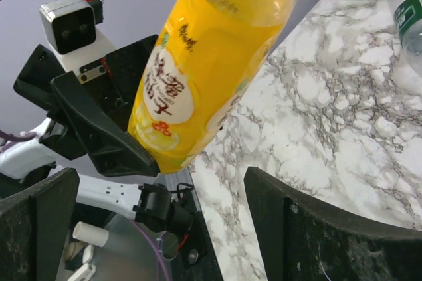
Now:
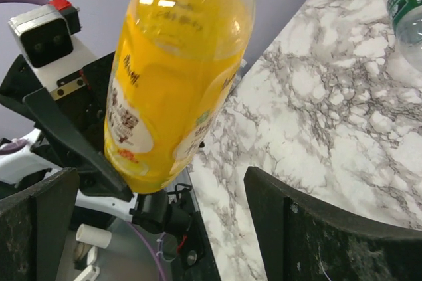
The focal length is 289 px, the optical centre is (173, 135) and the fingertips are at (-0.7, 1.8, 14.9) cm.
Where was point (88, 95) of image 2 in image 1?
[107, 83]
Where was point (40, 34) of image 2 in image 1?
[69, 21]
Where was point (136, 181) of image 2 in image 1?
[162, 157]
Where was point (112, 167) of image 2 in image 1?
[139, 144]
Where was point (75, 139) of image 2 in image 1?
[101, 120]
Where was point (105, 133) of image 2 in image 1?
[137, 109]
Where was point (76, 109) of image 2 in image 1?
[97, 95]
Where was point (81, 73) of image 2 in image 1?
[103, 61]
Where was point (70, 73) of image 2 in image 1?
[92, 60]
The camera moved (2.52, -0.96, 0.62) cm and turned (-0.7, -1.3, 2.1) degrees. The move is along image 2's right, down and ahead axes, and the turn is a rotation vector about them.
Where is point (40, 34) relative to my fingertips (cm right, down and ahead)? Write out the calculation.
Match in image 1: (69, 21)
Lens distortion: small
Corrected for the turn = (69, 21) rotated by (0.7, 1.3, -2.1) degrees = (72, 22)
Shift in x = 72 - 40 = 32 px
Pixels from centre = 72 - 173 = -101 px
Depth = (focal length * move right - pixels from centre * move ahead) / shift = (289 * 2.52 - (-101) * 0.62) / 32 = (728.28 - (-62.62)) / 32 = 790.9 / 32 = 24.7 cm
Right of the camera ~ -11.5 cm
Down from the camera ~ -8.8 cm
Offset = (right, down, depth) - fingertips = (-11.5, -8.8, 24.7) - (-0.7, 1.8, 14.9) = (-10.8, -10.6, 9.8) cm
Is that point where the fingertips would close? no
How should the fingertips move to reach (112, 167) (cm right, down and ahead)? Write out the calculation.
Match in image 1: (139, 144)
Lens distortion: small
Corrected for the turn = (139, 144) rotated by (0.7, 1.3, -2.1) degrees = (146, 142)
Shift in x = 146 - 112 = 34 px
Pixels from centre = 146 - 173 = -27 px
Depth = (focal length * move right - pixels from centre * move ahead) / shift = (289 * 2.52 - (-27) * 0.62) / 34 = (728.28 - (-16.74)) / 34 = 745.02 / 34 = 21.9 cm
Right of the camera = (x - centre x) * depth / focal length = (112 - 173) * 21.9 / 289 = -4.6 cm
Down from the camera = (y - centre y) * depth / focal length = (167 - 135) * 21.9 / 289 = 2.4 cm
Offset = (right, down, depth) - fingertips = (-4.6, 2.4, 21.9) - (-0.7, 1.8, 14.9) = (-3.9, 0.6, 7.0) cm
Is that point where the fingertips would close? no
